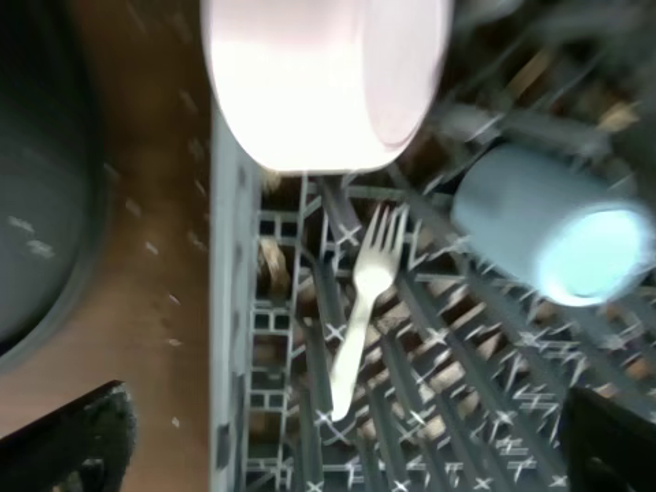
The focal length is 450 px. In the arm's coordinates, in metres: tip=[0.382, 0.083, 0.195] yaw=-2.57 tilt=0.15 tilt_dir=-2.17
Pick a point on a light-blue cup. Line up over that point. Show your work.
Light-blue cup: at (565, 234)
Spot straight below the gripper: (299, 189)
Error right in the picture ~ 0.114 m
Error up in the picture ~ -0.001 m
Picture right, in the arm's axes = (cos(yaw), sin(yaw)) = (cos(-2.57), sin(-2.57)) = (-0.841, -0.541)
Picture up, in the arm's axes = (-sin(yaw), cos(yaw)) = (0.541, -0.841)
Move = error right * picture right + error up * picture up = 0.114 * (-0.841, -0.541) + (-0.001) * (0.541, -0.841) = (-0.096, -0.061) m
New position = tip + move = (0.382, 0.083) + (-0.096, -0.061) = (0.286, 0.022) m
Distance to move = sqrt((-0.096)**2 + (-0.061)**2) = 0.114 m
Lined up already (within 0.02 m)? 0.114 >= 0.02, so no
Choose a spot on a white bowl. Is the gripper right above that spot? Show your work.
White bowl: at (324, 66)
Spot straight below the gripper: (299, 189)
Error right in the picture ~ 0.006 m
Error up in the picture ~ 0.069 m
Picture right, in the arm's axes = (cos(yaw), sin(yaw)) = (cos(-2.57), sin(-2.57)) = (-0.841, -0.541)
Picture up, in the arm's axes = (-sin(yaw), cos(yaw)) = (0.541, -0.841)
Move = error right * picture right + error up * picture up = 0.006 * (-0.841, -0.541) + 0.069 * (0.541, -0.841) = (0.032, -0.061) m
New position = tip + move = (0.382, 0.083) + (0.032, -0.061) = (0.414, 0.022) m
Distance to move = sqrt(0.032**2 + (-0.061)**2) = 0.069 m
Lined up (within 0.02 m)? 0.069 >= 0.02, so no
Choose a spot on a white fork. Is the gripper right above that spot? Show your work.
White fork: at (376, 267)
Spot straight below the gripper: (299, 189)
Error right in the picture ~ 0.046 m
Error up in the picture ~ -0.047 m
Picture right, in the arm's axes = (cos(yaw), sin(yaw)) = (cos(-2.57), sin(-2.57)) = (-0.841, -0.541)
Picture up, in the arm's axes = (-sin(yaw), cos(yaw)) = (0.541, -0.841)
Move = error right * picture right + error up * picture up = 0.046 * (-0.841, -0.541) + (-0.047) * (0.541, -0.841) = (-0.064, 0.015) m
New position = tip + move = (0.382, 0.083) + (-0.064, 0.015) = (0.318, 0.098) m
Distance to move = sqrt((-0.064)**2 + 0.015**2) = 0.066 m
Lined up (within 0.02 m)? 0.066 >= 0.02, so no
